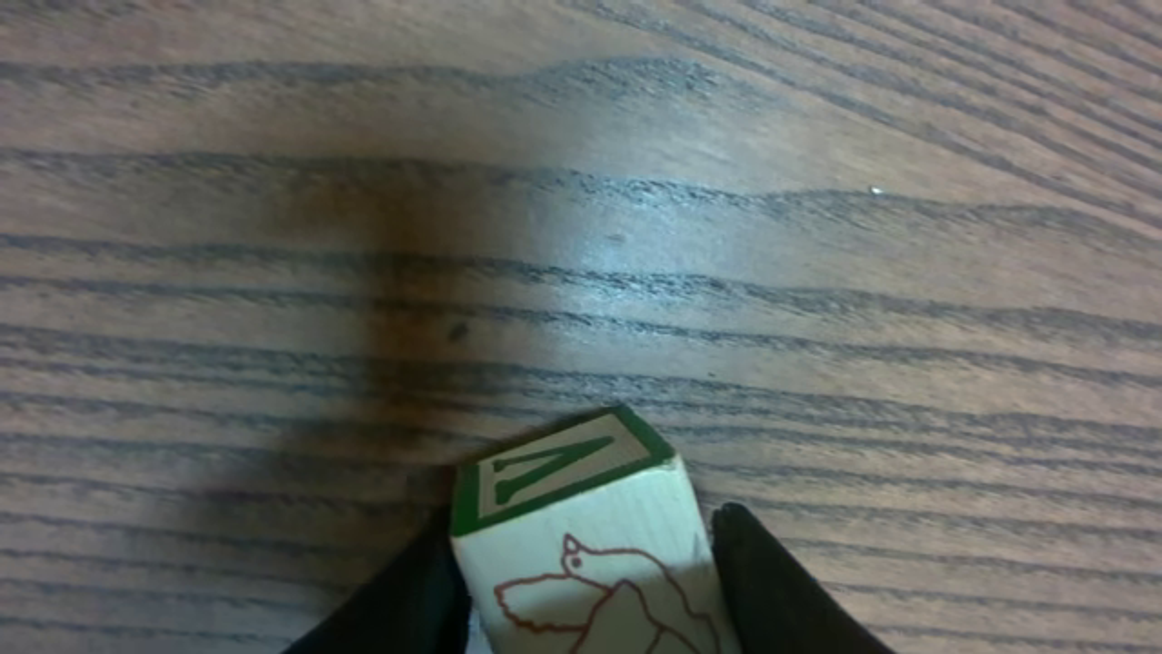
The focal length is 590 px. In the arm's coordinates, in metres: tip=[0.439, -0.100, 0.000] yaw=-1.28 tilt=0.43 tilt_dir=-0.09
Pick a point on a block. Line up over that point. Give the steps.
Block: at (565, 476)
Where the gripper would land: (577, 537)
Error right in the image ≈ -0.003 m
Error up in the image ≈ 0.014 m
Image right, in the arm's axes = (cos(yaw), sin(yaw)) = (cos(-1.28), sin(-1.28)) = (0.287, -0.958)
Image up, in the arm's axes = (-sin(yaw), cos(yaw)) = (0.958, 0.287)
Move = error right * image right + error up * image up = -0.003 * (0.287, -0.958) + 0.014 * (0.958, 0.287) = (0.013, 0.007) m
New position = tip + move = (0.439, -0.100) + (0.013, 0.007) = (0.452, -0.093) m
Distance to move = sqrt(0.013^2 + 0.007^2) = 0.015 m
Lined up to begin with (within 0.02 m)? 0.015 < 0.02, so yes
